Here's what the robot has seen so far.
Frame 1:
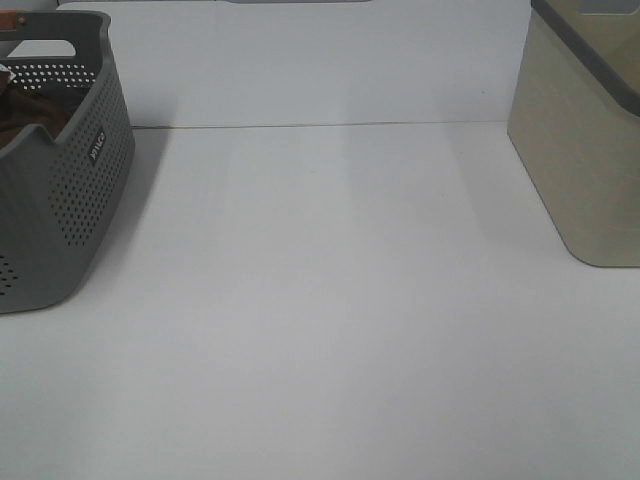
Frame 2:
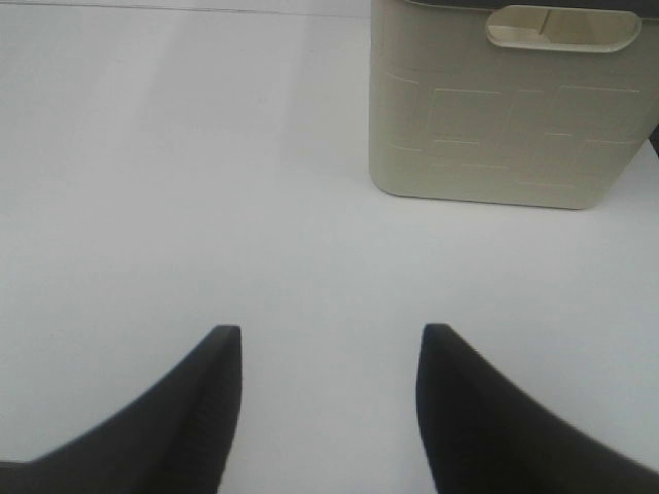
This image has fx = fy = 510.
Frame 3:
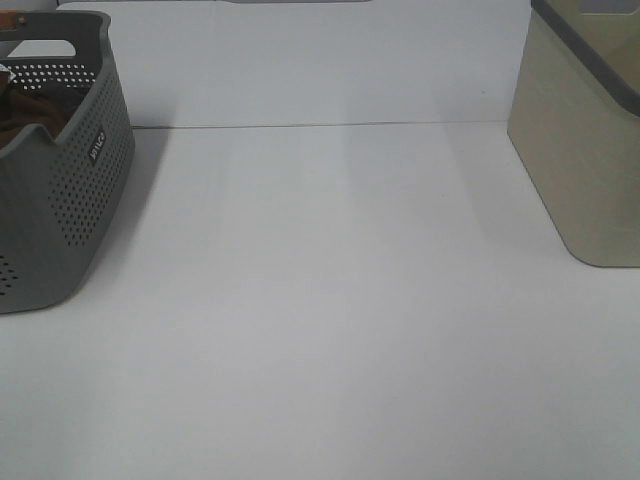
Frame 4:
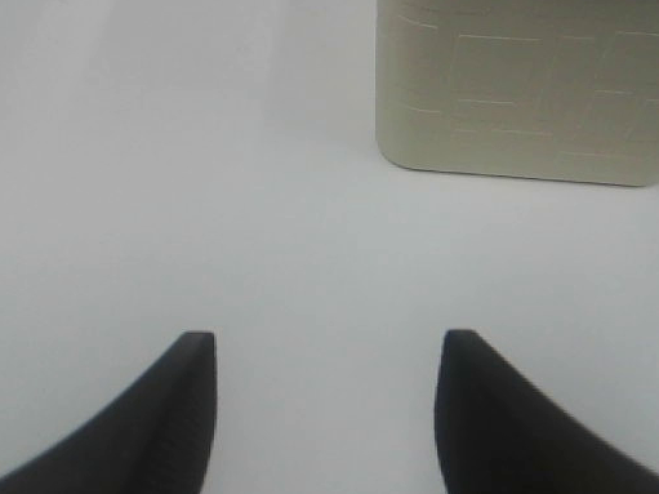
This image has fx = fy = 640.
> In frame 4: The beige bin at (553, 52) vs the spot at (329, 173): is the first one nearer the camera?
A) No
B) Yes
B
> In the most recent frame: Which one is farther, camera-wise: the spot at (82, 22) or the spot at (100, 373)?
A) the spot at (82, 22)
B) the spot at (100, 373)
A
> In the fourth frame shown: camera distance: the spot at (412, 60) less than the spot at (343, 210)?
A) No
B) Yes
B
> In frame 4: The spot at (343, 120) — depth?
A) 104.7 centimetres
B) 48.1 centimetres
B
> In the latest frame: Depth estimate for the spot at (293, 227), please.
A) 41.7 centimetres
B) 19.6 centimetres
A
